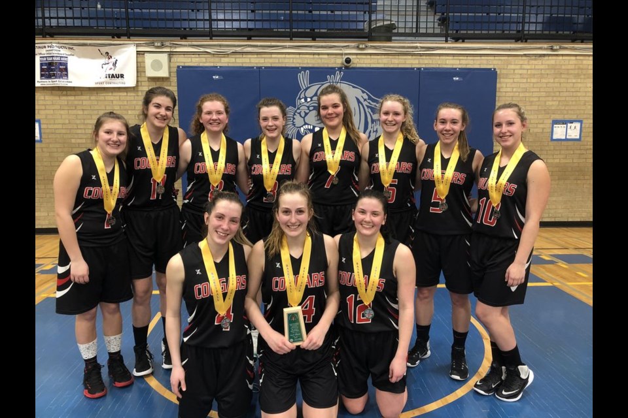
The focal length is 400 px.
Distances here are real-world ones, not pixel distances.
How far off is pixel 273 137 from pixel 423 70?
17.2ft

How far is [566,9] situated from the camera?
933 cm

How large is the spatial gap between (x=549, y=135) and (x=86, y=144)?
355 inches

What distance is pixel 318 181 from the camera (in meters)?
3.28

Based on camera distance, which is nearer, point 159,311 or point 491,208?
point 491,208

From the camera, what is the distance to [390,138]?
3207mm

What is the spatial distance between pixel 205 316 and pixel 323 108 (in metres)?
1.82

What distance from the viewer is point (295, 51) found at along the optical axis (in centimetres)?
743

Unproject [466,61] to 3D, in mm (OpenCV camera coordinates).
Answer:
(2931, -2844, 7613)

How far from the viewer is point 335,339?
8.63 feet

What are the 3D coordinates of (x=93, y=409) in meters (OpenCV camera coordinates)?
(-1.50, 1.36, 2.69)

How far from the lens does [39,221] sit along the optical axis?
7.69 m

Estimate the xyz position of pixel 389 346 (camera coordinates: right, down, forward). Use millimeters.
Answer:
(478, 871, 2510)

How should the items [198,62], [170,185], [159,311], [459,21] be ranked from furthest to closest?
[459,21]
[198,62]
[159,311]
[170,185]

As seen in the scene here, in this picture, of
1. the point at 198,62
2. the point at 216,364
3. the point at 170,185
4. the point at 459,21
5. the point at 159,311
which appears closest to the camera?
the point at 216,364

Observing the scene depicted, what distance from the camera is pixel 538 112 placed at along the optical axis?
7.79 metres

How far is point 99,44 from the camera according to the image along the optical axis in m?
7.16

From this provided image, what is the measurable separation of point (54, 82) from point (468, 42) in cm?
795

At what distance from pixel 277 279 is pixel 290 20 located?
7.10 meters

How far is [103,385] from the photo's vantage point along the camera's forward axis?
2.87m

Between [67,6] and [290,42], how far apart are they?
5.17 metres

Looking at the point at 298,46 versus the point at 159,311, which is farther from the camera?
the point at 298,46

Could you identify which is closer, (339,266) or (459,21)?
(339,266)
